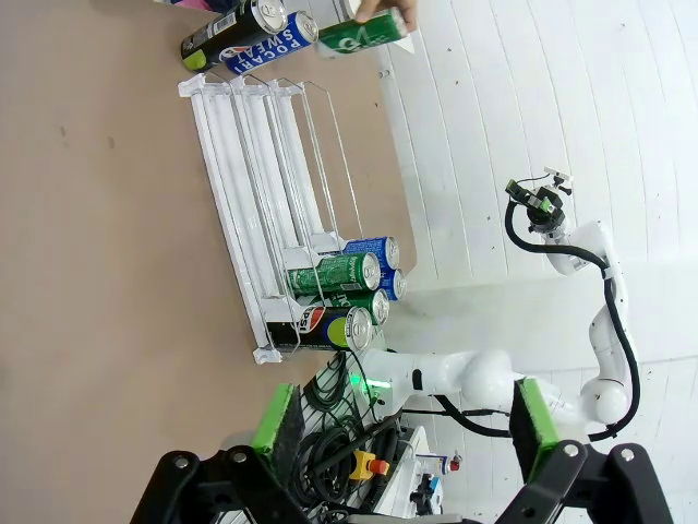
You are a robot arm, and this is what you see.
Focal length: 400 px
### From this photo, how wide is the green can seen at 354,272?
4.6 centimeters

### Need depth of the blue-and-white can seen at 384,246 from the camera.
57.5 centimeters

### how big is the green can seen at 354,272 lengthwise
13.0 centimeters

